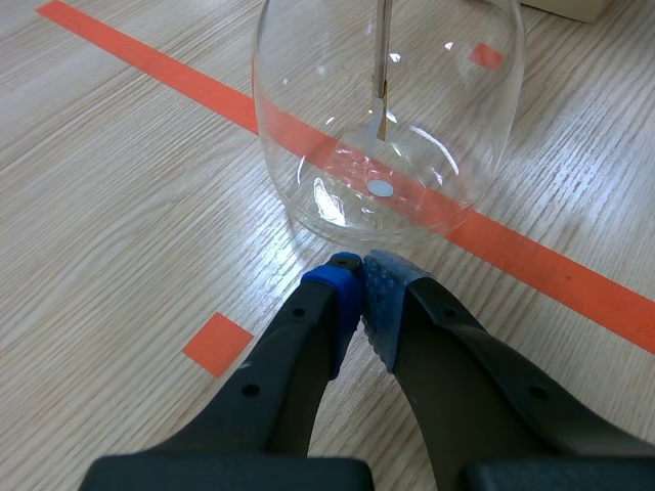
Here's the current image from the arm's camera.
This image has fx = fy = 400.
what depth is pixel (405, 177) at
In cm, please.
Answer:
Roughly 18.6 cm from the viewpoint.
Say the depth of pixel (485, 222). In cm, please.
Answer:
17.1 cm or so.
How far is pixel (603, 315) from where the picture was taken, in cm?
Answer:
Close to 14.5 cm.
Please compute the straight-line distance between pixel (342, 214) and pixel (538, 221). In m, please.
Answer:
Best guess: 0.084 m.
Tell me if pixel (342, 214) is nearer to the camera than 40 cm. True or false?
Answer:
true
